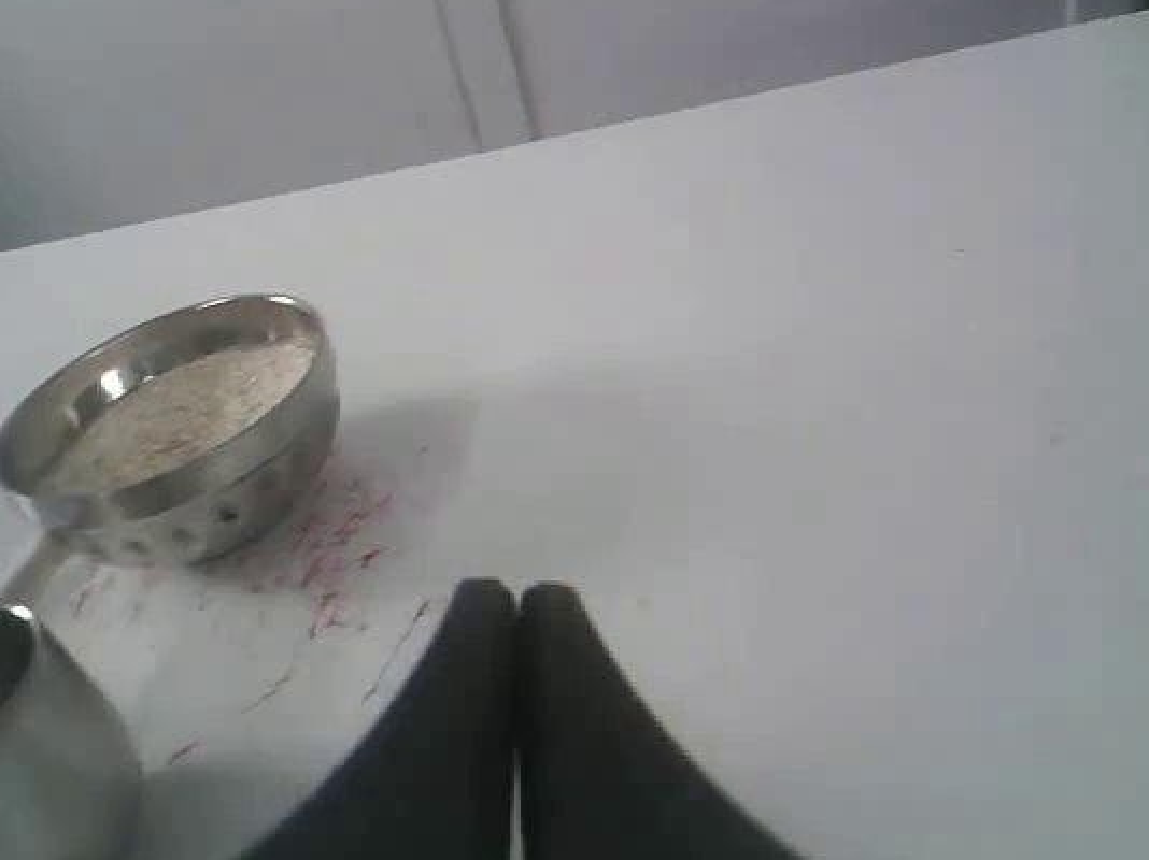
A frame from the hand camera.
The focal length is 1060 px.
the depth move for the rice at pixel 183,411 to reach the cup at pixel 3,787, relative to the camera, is closer
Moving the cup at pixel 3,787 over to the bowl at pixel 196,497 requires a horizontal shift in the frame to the right.
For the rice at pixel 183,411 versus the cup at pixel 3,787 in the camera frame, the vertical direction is up.
